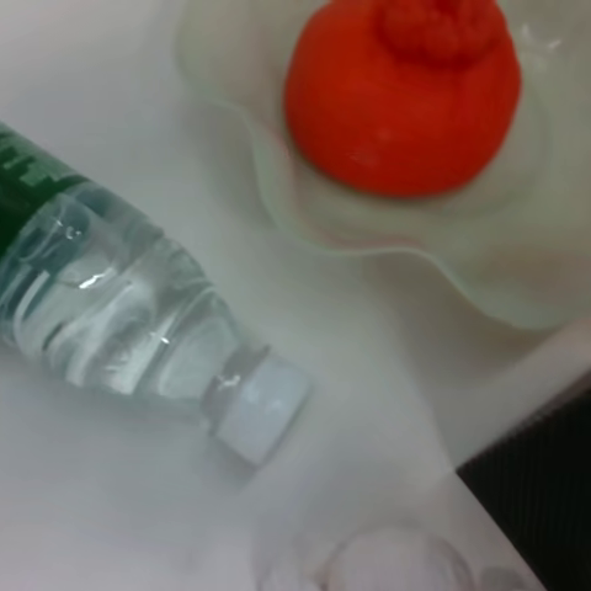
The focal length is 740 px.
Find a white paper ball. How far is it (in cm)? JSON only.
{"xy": [394, 565], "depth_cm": 24.2}
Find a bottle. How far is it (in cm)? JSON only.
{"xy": [51, 259], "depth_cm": 22.2}
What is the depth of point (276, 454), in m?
0.26
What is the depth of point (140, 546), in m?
0.24
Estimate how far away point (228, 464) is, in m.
0.25
